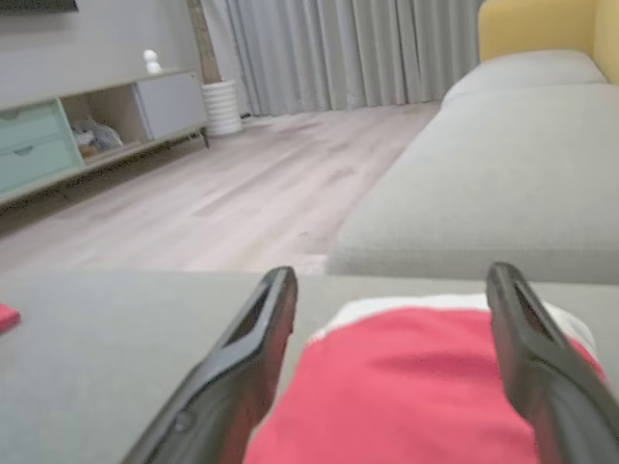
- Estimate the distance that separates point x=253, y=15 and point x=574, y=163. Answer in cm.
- approximately 371.9 cm
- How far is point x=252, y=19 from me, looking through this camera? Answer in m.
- approximately 3.910 m
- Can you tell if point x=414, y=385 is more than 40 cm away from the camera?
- no
